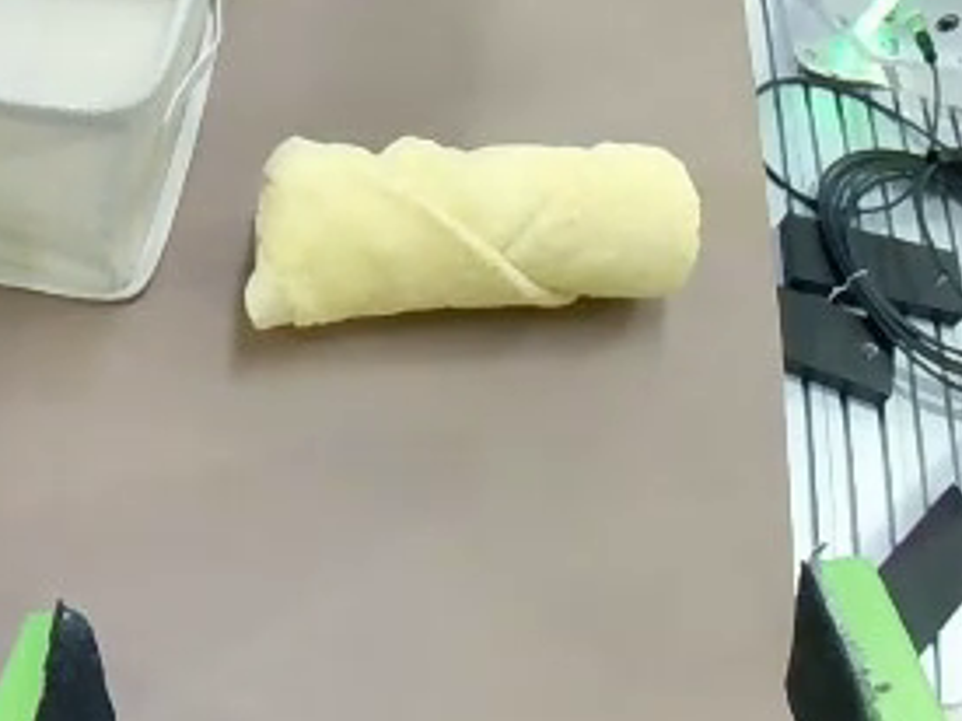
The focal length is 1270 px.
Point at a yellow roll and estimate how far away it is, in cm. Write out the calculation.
Pixel: (414, 229)
Edge pixels: (257, 232), (697, 232)
Size in the image = 697 − 257 = 440 px
Actual size ≈ 21.6 cm
Depth = focal length × actual size / size in the image = 1270 × 21.6 / 440 = 62.3 cm
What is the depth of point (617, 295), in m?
0.619
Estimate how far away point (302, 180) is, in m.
0.575
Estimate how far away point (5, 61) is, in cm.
67.8
